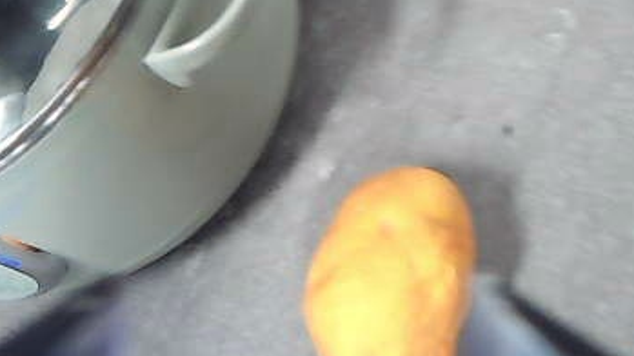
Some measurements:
Q1. Tell the distance of the fingers tips to the pot at 15,48. (in millimeters) Return JSON.
A1. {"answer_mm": 378}

